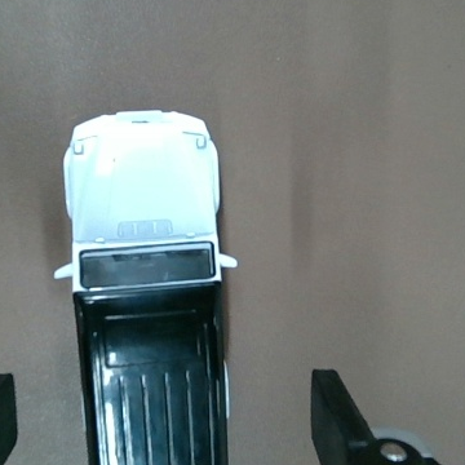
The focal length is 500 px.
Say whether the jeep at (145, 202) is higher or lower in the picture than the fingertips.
higher
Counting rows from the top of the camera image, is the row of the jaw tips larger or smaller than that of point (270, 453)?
smaller
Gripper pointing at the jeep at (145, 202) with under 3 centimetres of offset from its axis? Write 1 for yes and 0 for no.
0
